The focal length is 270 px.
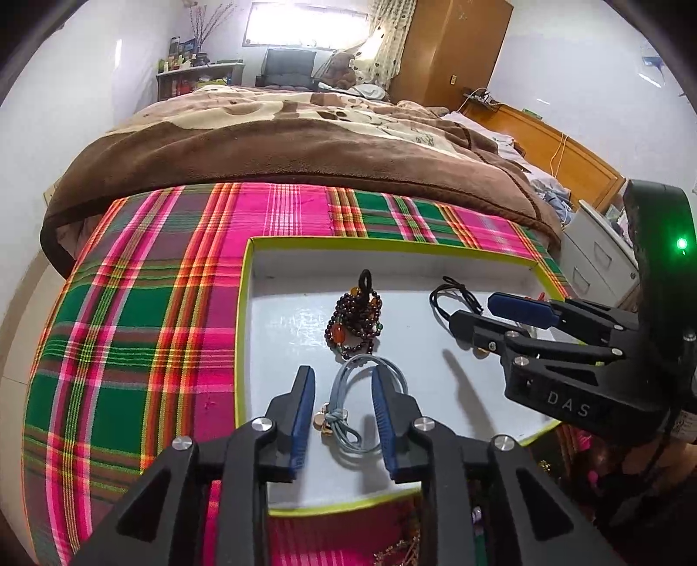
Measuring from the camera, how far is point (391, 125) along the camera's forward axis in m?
0.854

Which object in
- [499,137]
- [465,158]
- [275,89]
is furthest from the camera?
[275,89]

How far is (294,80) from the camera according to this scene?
68.01 inches

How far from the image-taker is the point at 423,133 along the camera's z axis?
0.905m

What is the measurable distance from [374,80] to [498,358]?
9.350ft

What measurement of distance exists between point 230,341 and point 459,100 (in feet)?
7.896

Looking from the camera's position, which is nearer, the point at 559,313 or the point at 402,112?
the point at 559,313

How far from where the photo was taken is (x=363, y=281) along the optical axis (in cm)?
14.8

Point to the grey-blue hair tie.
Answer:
(349, 418)

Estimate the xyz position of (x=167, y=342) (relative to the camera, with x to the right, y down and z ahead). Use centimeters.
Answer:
(-10.7, 2.3, 13.4)

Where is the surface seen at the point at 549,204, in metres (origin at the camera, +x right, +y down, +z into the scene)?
(0.859, -0.420, 0.826)

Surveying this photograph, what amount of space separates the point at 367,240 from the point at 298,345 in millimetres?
85

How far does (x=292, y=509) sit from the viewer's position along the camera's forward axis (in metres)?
0.073

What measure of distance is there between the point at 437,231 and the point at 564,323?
172mm

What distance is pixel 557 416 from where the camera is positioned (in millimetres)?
77

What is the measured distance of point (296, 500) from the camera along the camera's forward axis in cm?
9.8

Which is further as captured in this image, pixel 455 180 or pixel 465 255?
pixel 455 180

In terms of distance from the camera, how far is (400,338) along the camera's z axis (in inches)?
6.74
